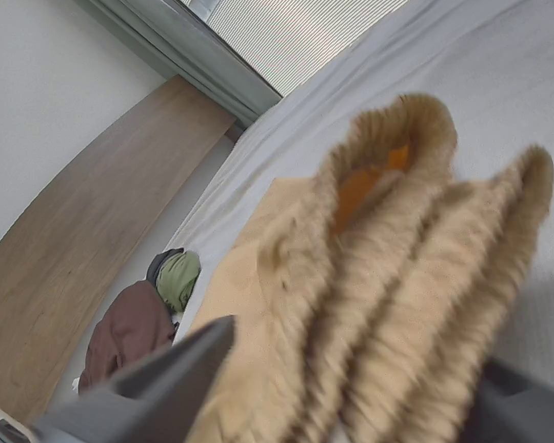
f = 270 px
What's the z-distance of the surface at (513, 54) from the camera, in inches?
Roughly 5.2 inches from the viewpoint.
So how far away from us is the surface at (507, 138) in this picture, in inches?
That's 4.5 inches.
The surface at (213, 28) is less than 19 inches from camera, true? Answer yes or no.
no
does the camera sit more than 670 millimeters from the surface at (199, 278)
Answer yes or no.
no
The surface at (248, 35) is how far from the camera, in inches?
Maybe 40.4 inches.
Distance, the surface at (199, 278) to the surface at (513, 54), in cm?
The distance is about 49.7 centimeters.
